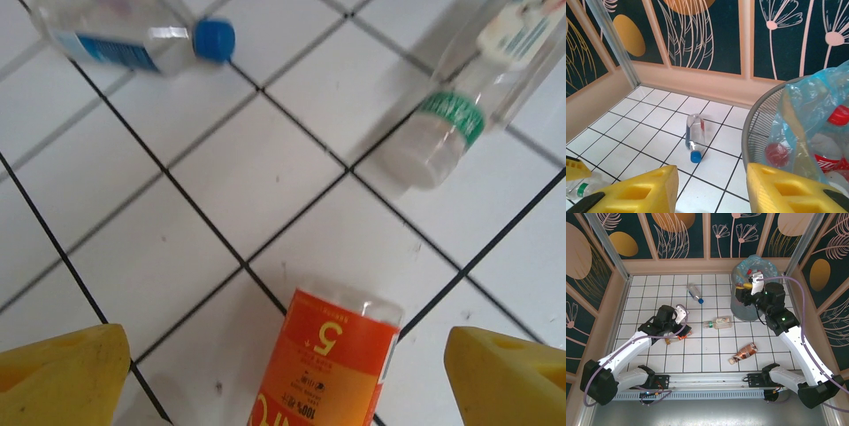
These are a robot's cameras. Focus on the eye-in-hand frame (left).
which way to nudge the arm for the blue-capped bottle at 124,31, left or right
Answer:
left
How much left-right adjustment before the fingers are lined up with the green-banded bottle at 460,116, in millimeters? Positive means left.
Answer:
-100
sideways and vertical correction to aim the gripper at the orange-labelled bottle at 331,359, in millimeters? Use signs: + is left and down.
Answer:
[-21, +57]
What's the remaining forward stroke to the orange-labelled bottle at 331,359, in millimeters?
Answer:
44
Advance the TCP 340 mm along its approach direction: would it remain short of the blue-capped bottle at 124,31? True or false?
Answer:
False
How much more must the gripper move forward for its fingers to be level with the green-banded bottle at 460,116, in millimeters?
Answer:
134
